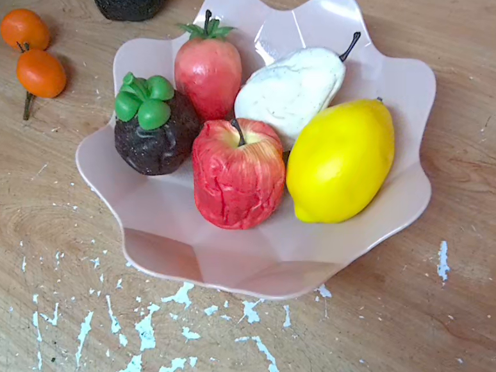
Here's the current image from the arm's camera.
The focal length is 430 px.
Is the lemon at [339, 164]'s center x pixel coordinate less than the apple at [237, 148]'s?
no

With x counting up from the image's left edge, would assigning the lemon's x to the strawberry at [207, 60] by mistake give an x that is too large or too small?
too large

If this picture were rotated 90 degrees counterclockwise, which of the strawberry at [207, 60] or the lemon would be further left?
the strawberry

